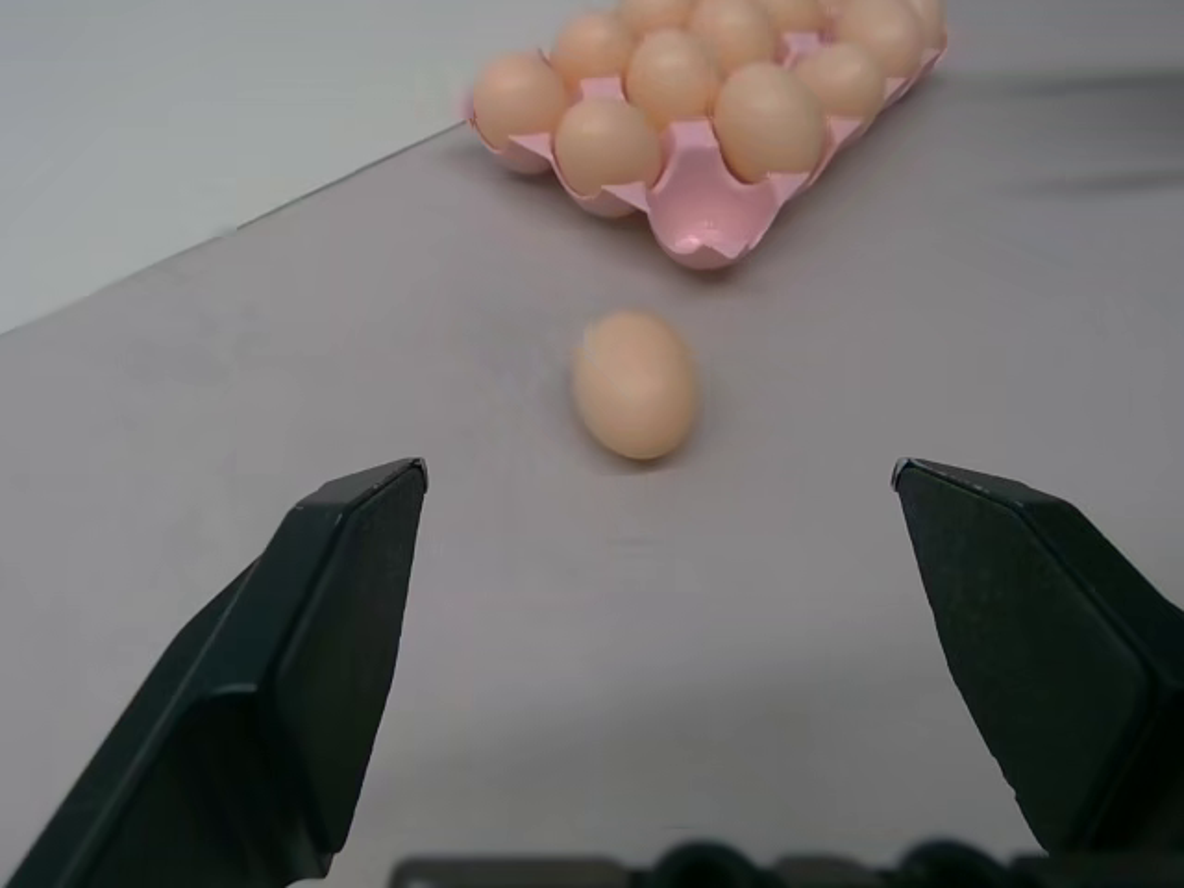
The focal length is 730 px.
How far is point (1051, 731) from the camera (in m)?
0.070
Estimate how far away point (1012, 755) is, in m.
0.076
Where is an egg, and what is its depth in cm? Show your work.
Position in the image: (633, 383)
Edges: (634, 311), (634, 459)
Span in the image = 459 - 311 = 148 px
Actual span: about 4.6 cm
Depth = focal length * actual span / span in the image = 730 * 4.6 / 148 = 22.7 cm
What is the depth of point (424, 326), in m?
0.262
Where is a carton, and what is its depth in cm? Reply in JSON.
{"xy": [698, 202], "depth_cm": 28.7}
